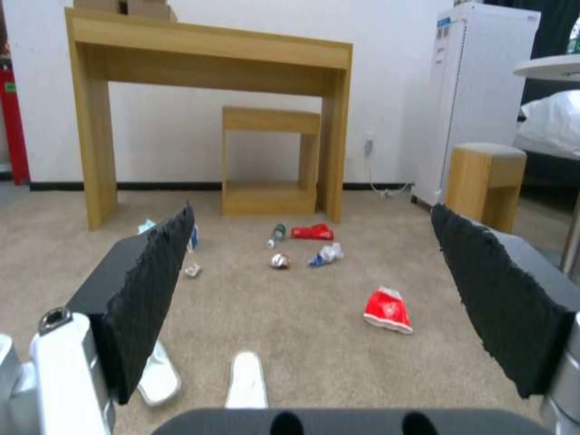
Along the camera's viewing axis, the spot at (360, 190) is 2.5 m out.
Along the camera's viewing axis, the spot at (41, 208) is 1.6 m out.
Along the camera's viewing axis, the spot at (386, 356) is 0.9 m out.
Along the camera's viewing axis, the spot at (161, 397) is 0.7 m out.
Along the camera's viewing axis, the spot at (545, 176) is 2.8 m out.
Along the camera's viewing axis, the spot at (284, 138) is 2.2 m out.
